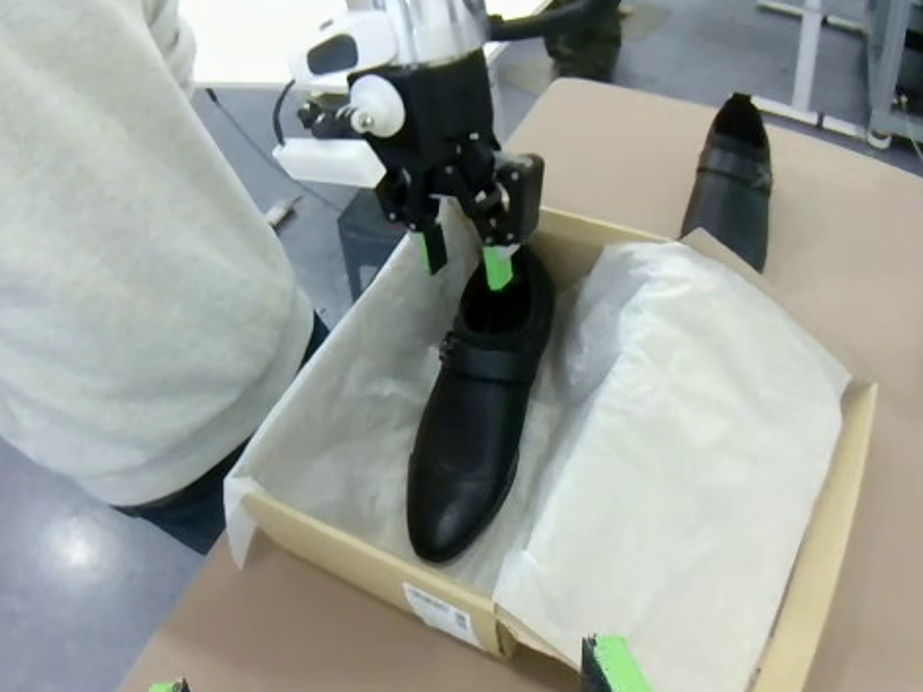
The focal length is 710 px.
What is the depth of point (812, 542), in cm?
47.2
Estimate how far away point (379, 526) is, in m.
0.58
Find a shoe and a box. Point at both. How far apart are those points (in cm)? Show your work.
Shoe: pixel (465, 453), depth ≈ 53.1 cm
Box: pixel (569, 242), depth ≈ 58.0 cm
Difference across the image ≈ 20.6 cm
Depth difference = 58.0 - 53.1 = 4.9 cm
Distance = √(difference across the image² + depth difference²) = √(20.6² + 4.9²) = 21.2 cm
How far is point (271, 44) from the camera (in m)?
1.10
